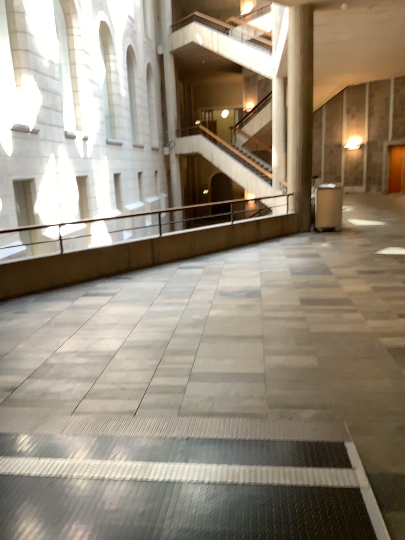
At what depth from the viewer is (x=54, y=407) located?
10.6 ft

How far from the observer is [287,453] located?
8.50 ft

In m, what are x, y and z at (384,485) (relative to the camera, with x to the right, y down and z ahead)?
(0.95, 1.15, 2.34)

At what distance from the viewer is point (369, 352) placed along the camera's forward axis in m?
3.92

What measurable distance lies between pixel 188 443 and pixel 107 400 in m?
0.82

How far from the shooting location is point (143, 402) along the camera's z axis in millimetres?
3238

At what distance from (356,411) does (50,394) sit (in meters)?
2.21

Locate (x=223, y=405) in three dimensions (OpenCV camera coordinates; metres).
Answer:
(0.15, 0.99, 3.16)

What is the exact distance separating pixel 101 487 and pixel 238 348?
6.71 feet

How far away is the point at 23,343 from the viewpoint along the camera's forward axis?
451 centimetres

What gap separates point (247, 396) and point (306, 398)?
418 millimetres

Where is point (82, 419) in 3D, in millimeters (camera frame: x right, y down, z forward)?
(-804, 1050, 3037)

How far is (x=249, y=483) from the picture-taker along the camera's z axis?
230 cm

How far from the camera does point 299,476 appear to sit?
7.59 feet

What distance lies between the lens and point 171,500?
2238 mm

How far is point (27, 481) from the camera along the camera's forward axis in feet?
7.79
